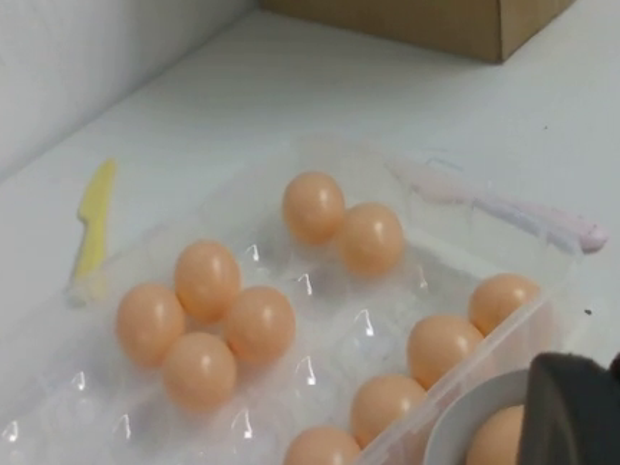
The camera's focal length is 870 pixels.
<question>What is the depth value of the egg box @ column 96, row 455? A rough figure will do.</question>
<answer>48 cm.</answer>
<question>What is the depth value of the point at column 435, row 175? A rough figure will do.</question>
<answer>55 cm.</answer>
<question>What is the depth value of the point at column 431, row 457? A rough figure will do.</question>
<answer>39 cm.</answer>
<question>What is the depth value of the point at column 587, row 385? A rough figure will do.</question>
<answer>10 cm.</answer>
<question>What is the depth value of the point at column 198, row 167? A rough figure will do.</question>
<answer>69 cm.</answer>
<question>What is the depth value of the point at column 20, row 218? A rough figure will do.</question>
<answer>70 cm.</answer>
